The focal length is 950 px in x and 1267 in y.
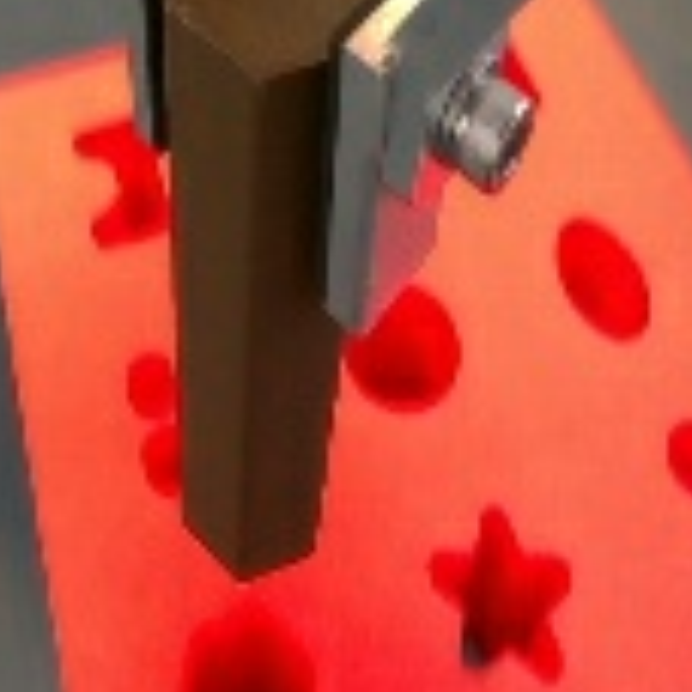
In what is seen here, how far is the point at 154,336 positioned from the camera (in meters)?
0.279

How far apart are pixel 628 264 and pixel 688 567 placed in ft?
0.271

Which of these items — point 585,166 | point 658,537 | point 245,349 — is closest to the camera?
point 245,349

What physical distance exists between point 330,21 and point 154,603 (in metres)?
0.151

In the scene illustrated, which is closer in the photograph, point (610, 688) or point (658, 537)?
point (610, 688)

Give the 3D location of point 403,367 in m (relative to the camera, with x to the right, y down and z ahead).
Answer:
(0.018, 0.005, 0.319)

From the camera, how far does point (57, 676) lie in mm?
277

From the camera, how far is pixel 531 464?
273 millimetres

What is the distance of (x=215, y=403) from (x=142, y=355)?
116mm

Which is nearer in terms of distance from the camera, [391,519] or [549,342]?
[391,519]

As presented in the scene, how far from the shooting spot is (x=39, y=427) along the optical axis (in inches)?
10.25

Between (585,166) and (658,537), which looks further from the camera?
(585,166)

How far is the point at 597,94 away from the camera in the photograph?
0.347 m

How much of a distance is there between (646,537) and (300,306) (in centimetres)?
15.3

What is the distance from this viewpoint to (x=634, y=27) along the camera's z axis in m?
0.444

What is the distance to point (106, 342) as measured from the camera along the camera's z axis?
0.276m

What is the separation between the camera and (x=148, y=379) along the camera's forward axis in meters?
0.279

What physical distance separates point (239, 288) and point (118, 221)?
17.8 centimetres

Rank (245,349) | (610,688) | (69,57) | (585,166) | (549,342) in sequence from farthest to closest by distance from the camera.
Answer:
(69,57) → (585,166) → (549,342) → (610,688) → (245,349)

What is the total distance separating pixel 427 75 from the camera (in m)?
0.113

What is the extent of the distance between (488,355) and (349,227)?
0.537 feet

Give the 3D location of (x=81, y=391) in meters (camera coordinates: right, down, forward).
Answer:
(-0.076, 0.010, 0.267)

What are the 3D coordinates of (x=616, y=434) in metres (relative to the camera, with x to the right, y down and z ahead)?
(0.076, 0.019, 0.281)
